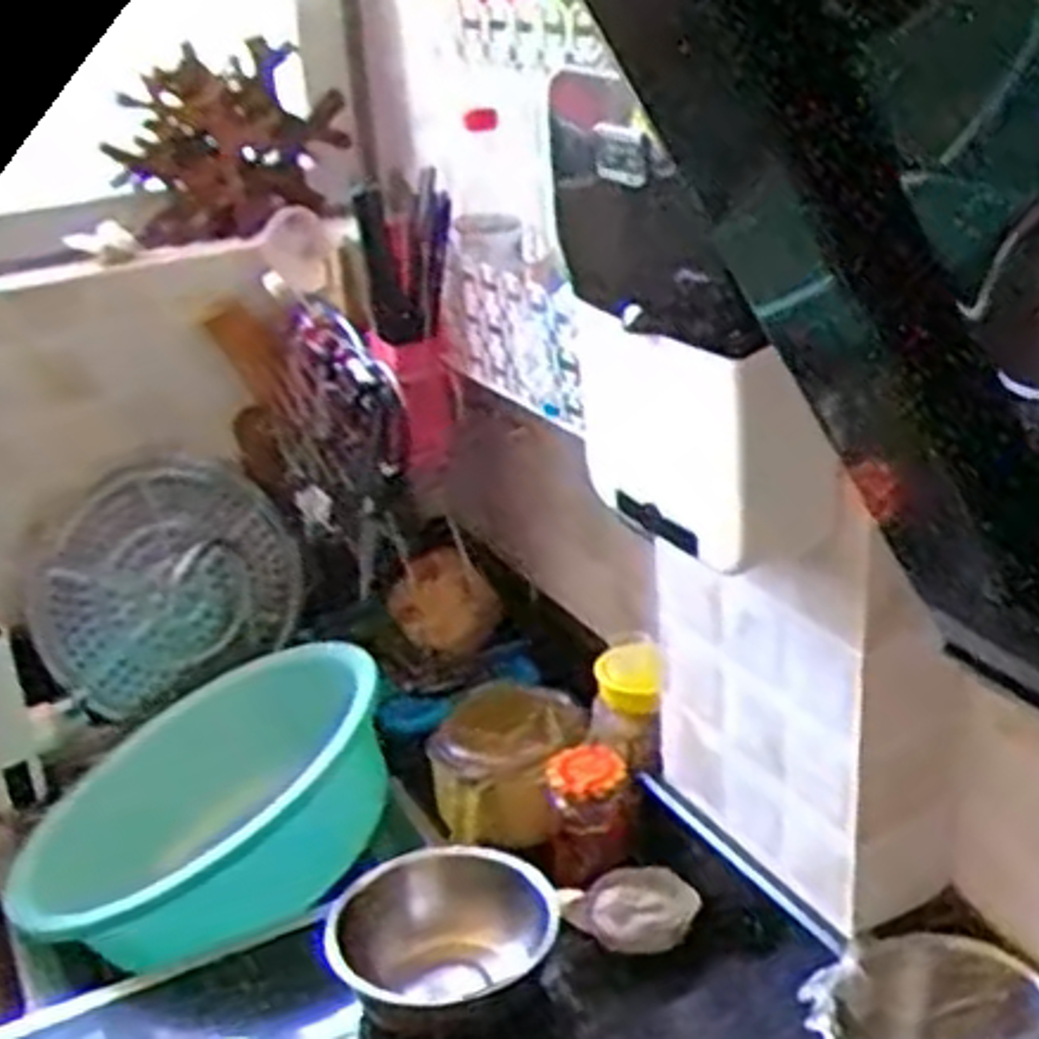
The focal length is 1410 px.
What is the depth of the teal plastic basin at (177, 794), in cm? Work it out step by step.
Opposite edges: (9, 921), (378, 739)
True size ≈ 36.4 cm
Size in pixels = √((378 − 9)² + (921 − 739)²) = 411 px
Depth = focal length × true size / size in pixels = 1410 × 36.4 / 411 = 124.9 cm
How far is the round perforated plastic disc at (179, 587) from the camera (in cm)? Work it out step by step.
Opposite edges: (34, 649), (286, 521)
True size ≈ 27.6 cm
Size in pixels = √((286 − 34)² + (649 − 521)²) = 283 px
Depth = focal length × true size / size in pixels = 1410 × 27.6 / 283 = 137.5 cm
